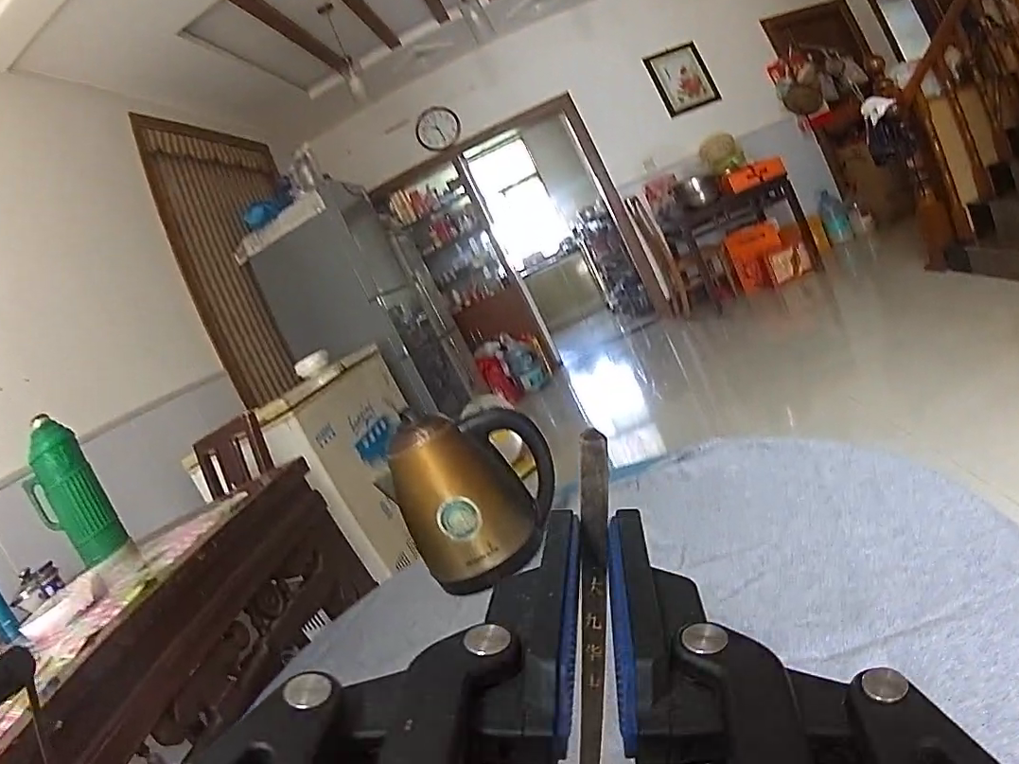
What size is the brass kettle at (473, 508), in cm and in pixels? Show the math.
Real size: about 20.9 cm
Endpoints: (466, 421), (481, 588)
Size in pixels = sqrt((481 - 466)^2 + (588 - 421)^2) = 168 px
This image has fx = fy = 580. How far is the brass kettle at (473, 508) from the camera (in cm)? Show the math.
Distance = focal length * real size / size in pixels = 580 * 20.9 / 168 = 72.2 cm
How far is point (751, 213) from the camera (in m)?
4.168
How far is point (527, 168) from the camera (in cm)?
477.5
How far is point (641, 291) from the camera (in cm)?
500.9
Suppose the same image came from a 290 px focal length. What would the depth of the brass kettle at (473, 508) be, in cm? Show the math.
Distance = focal length * real size / size in pixels = 290 * 20.9 / 168 = 36.1 cm
